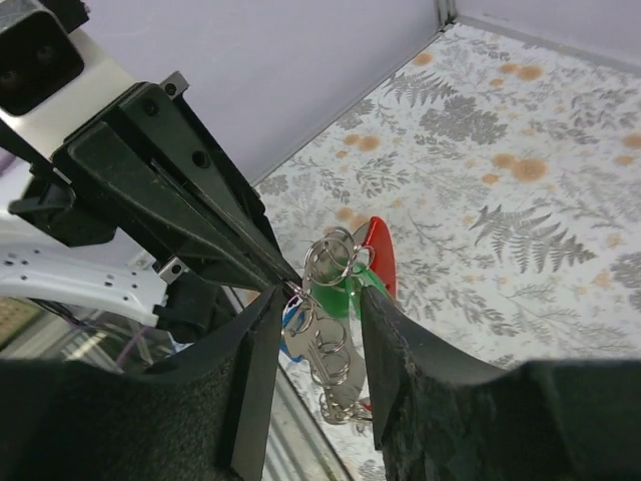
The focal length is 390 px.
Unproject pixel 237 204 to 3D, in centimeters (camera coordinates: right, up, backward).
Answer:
(-4.2, 2.0, -19.3)

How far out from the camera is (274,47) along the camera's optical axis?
716 millimetres

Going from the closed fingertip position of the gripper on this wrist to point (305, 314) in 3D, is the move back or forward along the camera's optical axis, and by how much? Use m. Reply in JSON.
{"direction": "forward", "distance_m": 0.039}

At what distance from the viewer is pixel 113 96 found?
189 mm

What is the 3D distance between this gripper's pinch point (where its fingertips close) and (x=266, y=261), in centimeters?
4.8

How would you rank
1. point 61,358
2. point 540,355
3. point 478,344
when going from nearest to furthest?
1. point 540,355
2. point 478,344
3. point 61,358

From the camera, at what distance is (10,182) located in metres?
0.315

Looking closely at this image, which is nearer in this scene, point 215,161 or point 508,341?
point 215,161

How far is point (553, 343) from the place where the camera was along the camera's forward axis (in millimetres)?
453

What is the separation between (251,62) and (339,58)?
193mm

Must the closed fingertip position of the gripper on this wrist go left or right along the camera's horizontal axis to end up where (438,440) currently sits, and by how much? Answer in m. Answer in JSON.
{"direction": "right", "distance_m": 0.018}

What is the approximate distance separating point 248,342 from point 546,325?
474 millimetres

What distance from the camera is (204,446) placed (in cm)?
6.1

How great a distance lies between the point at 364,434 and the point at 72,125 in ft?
1.450

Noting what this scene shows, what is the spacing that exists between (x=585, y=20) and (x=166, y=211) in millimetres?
772

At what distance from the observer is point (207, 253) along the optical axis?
0.208 metres

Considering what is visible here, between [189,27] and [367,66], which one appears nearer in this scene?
[189,27]

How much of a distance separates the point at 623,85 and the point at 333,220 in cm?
49.7

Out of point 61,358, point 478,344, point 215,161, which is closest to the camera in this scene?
point 215,161

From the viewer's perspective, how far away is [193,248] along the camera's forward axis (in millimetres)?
215

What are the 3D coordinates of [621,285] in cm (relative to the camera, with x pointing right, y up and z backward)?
(35.1, -4.7, -45.8)

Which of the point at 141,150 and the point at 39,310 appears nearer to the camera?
the point at 141,150

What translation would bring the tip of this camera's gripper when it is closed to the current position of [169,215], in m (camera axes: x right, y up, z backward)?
(-0.072, 0.032, -0.035)

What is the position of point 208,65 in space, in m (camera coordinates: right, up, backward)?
(-0.199, 0.309, -0.671)

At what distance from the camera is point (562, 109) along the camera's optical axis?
0.616m

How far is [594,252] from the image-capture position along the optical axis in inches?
19.20

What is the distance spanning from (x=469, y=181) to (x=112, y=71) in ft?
1.755
